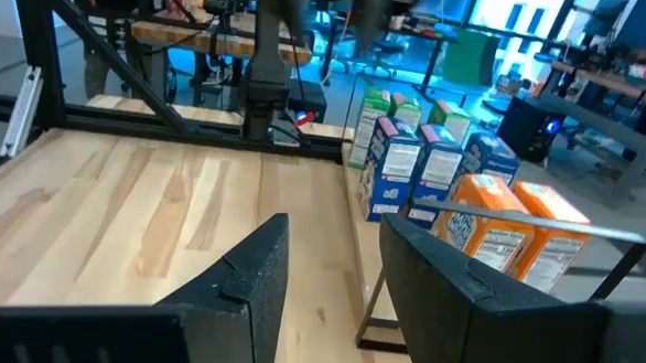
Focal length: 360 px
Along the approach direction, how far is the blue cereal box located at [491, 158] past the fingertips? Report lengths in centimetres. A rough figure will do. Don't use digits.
Thirty-two centimetres

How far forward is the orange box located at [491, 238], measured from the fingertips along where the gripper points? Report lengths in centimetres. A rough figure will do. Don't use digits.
Nineteen centimetres

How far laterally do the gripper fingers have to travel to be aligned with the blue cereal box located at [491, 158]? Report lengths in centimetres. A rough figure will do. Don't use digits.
Right twenty-one centimetres

